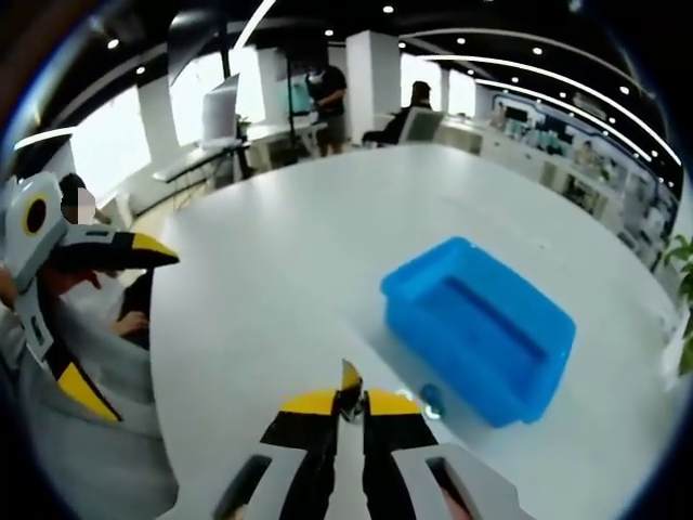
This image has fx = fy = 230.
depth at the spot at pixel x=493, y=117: 3163 mm
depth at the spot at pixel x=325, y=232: 345 mm
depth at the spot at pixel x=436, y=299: 234 mm
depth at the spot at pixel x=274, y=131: 1789 mm
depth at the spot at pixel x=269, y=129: 2059 mm
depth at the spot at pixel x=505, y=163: 1754 mm
